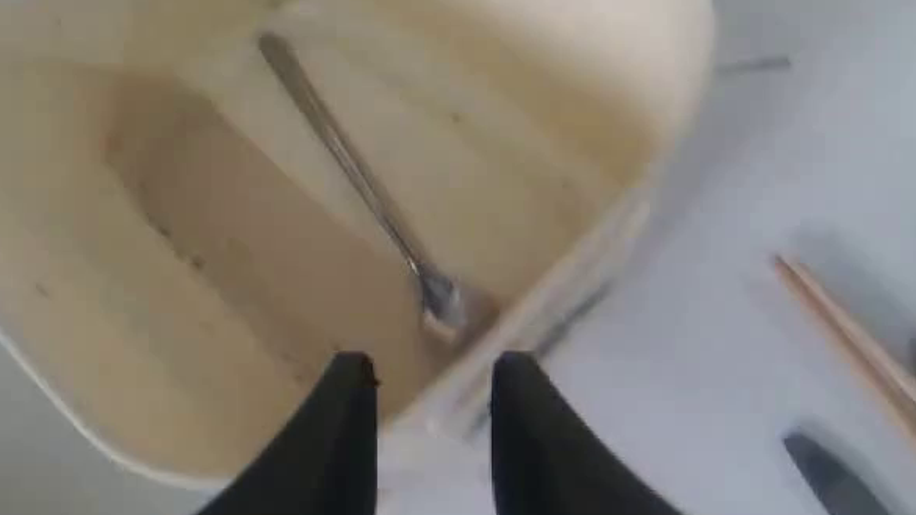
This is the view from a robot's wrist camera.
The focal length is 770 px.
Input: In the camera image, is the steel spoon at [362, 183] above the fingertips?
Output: Yes.
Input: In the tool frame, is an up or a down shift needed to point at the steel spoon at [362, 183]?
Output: You'd move down.
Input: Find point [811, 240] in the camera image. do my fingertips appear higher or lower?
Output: In the camera image, the fingertips appear lower than point [811, 240].
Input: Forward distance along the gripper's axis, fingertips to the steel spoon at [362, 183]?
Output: Around 0.228 m forward.
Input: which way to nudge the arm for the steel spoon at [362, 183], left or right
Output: Pretty sure it's left.
